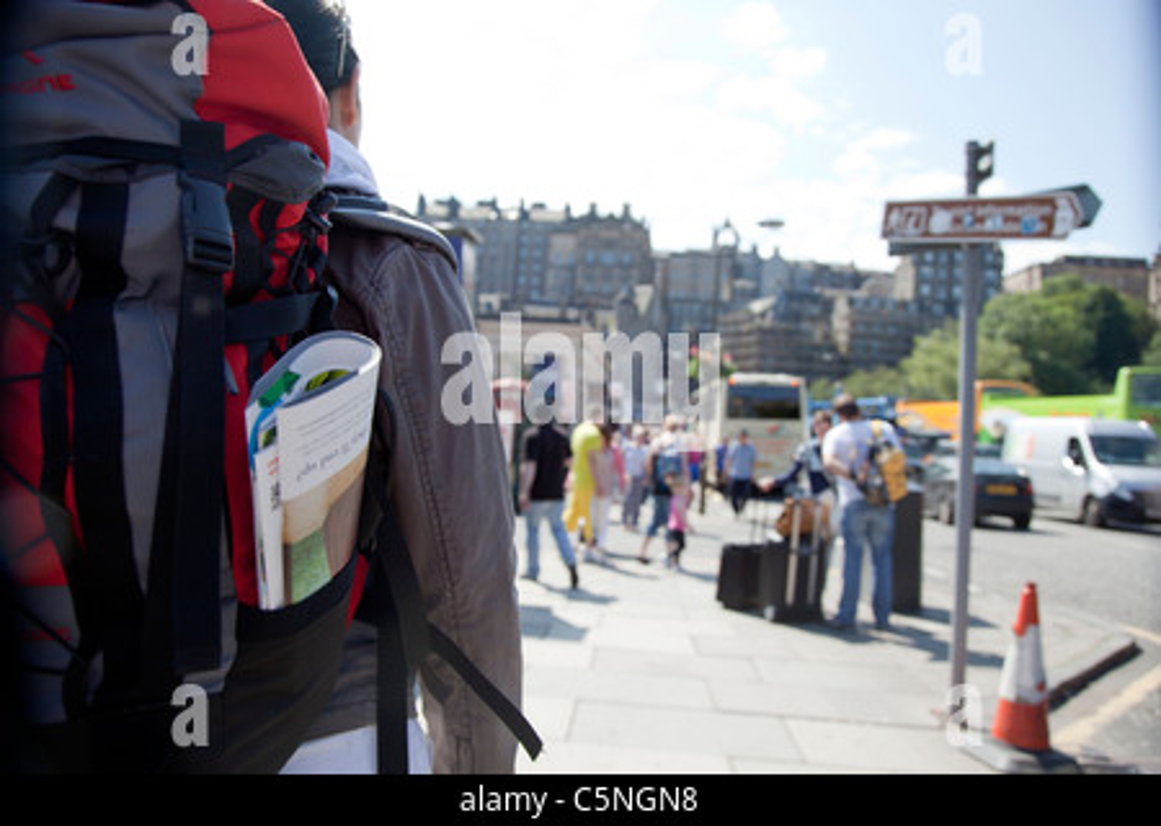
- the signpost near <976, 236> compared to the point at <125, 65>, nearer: point at <125, 65>
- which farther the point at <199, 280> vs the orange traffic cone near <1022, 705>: orange traffic cone near <1022, 705>
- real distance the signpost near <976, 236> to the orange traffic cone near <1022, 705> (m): 2.07
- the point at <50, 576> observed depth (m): 1.59
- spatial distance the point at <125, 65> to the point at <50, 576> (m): 0.86
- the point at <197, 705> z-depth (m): 1.63
